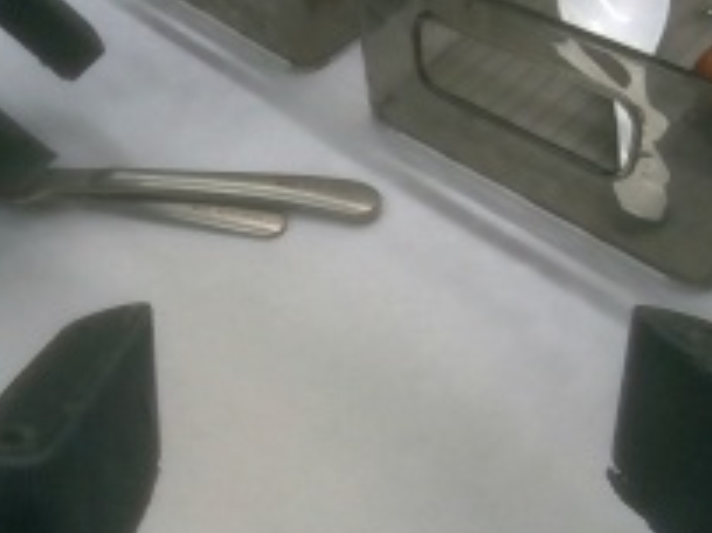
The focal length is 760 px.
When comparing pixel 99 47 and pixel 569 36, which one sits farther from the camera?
pixel 99 47

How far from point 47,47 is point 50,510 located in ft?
0.892

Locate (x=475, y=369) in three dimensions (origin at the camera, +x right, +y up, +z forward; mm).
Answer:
(37, -32, 238)

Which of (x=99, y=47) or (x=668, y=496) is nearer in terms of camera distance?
(x=668, y=496)

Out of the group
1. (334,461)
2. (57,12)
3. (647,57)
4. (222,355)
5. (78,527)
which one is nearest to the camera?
(78,527)

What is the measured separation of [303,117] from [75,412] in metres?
0.263

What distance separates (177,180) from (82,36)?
2.63 inches

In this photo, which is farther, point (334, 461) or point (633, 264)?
point (633, 264)

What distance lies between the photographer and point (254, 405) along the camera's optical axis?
0.239 meters

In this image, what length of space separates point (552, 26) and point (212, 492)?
0.165m

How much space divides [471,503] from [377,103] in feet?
0.535

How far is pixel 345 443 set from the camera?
22.8cm

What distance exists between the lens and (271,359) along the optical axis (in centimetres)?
24.9

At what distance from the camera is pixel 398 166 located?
11.75 inches

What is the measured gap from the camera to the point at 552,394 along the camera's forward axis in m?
0.230

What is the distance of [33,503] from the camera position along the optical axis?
6.4cm

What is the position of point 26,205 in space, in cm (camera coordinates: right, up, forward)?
(-13.7, 2.5, 31.1)

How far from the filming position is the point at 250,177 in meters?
0.293

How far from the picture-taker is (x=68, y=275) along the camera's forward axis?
0.284 m

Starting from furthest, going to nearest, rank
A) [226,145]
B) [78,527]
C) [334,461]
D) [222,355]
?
[226,145] → [222,355] → [334,461] → [78,527]

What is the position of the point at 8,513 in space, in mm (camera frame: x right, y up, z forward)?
(-30, -22, 64)

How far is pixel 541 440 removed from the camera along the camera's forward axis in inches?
8.70

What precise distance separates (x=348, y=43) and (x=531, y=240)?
140mm
